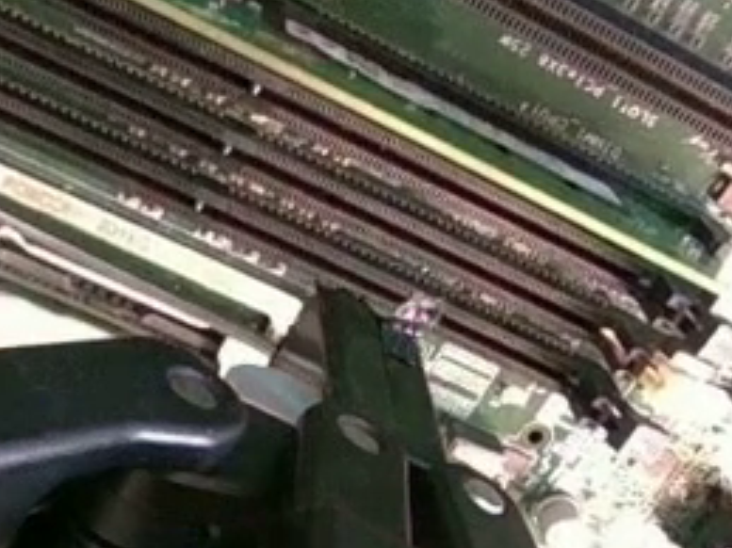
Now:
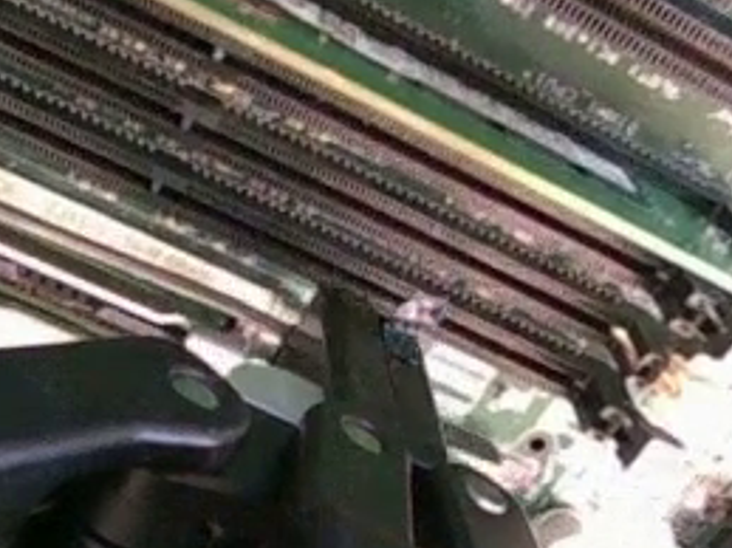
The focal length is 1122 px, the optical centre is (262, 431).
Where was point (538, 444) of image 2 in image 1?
[536, 437]
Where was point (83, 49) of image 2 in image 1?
[135, 85]
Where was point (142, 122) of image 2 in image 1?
[186, 149]
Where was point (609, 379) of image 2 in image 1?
[599, 375]
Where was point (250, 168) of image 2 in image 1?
[281, 189]
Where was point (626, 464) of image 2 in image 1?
[615, 451]
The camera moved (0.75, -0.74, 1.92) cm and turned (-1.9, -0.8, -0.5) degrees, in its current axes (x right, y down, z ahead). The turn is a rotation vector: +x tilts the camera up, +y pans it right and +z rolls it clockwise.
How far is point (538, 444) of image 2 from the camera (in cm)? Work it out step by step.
Same point in image 1: (536, 437)
Lens distortion: small
With the camera's turn undone = (536, 437) rotated by (1.9, 0.8, 0.5) degrees = (553, 402)
Disparity in y = 402 − 444 = -42 px
Pixels from centre = 402 − 431 = -29 px
Depth = (focal length × move down − pixels from centre × move ahead) / disparity = (1122 × (-0.74) − (-29) × 1.92) / (-42) = (-830.28 − (-55.68)) / (-42) = -774.6 / (-42) = 18.4 cm
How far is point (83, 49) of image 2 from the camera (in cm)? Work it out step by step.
Same point in image 1: (135, 85)
Lens distortion: small
With the camera's turn undone = (135, 85) rotated by (1.9, 0.8, 0.5) degrees = (153, 43)
Disparity in x = 153 − 83 = 70 px
Pixels from centre = 153 − 262 = -109 px
Depth = (focal length × move right − pixels from centre × move ahead) / disparity = (1122 × 0.75 − (-109) × 1.92) / 70 = (841.5 − (-209.28)) / 70 = 1050.78 / 70 = 15.0 cm
